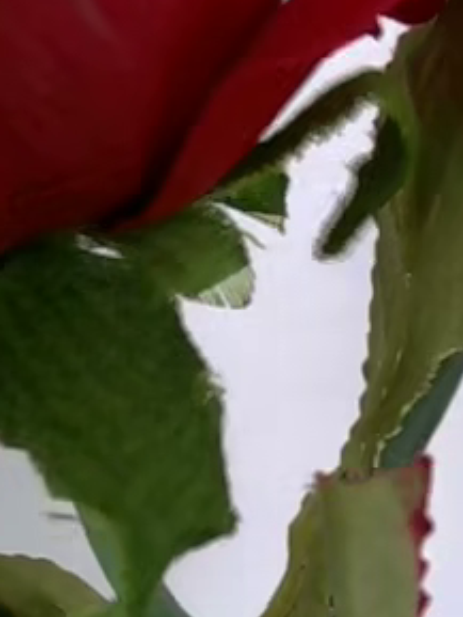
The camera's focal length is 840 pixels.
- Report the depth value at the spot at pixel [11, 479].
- 9.0 inches
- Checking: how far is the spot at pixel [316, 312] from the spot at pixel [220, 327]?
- 1.0 inches
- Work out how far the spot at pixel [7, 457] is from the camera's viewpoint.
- 9.0 inches
